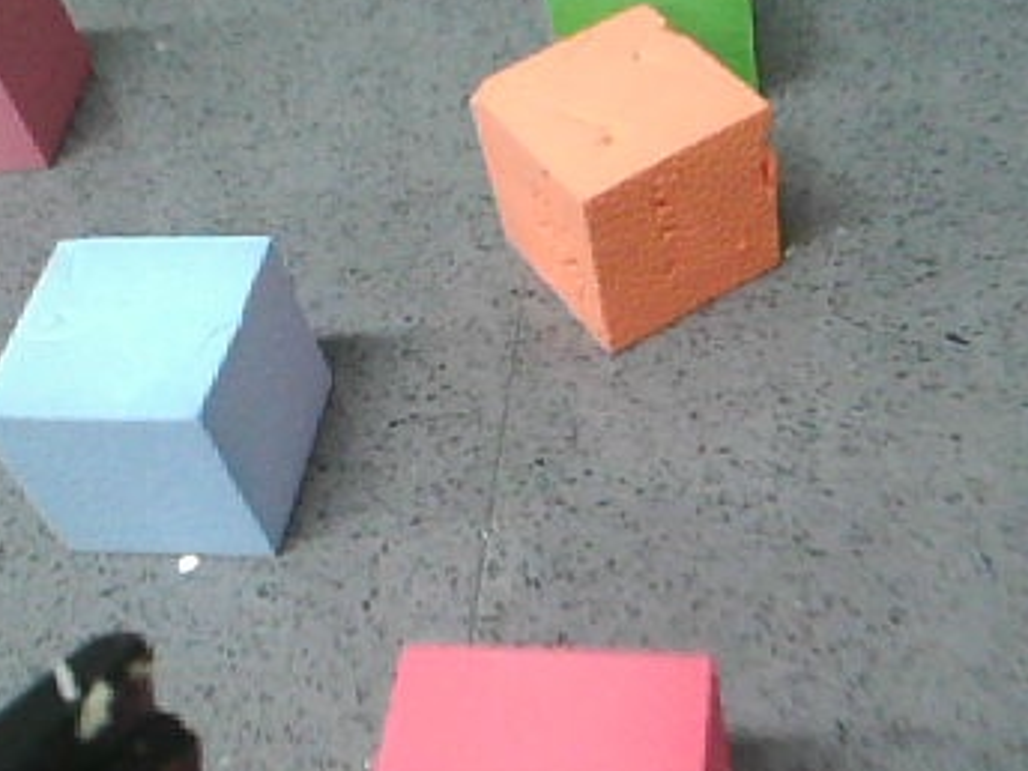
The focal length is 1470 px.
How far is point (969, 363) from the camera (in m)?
0.39
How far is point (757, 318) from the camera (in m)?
0.42
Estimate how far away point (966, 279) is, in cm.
41.4
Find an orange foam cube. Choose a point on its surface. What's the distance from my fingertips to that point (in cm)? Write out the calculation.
Where the fingertips would meet: at (629, 730), depth ≈ 11.7 cm
Orange foam cube: at (623, 138), depth ≈ 38.4 cm
Forward = object depth - fingertip depth = 38.4 - 11.7 = 26.7 cm
Right of the fingertips ≈ 0.5 cm
Down from the fingertips ≈ -8.1 cm
Distance = √(forward² + right² + down²) = √(26.7² + 0.5² + (-8.1)²) = 27.9 cm
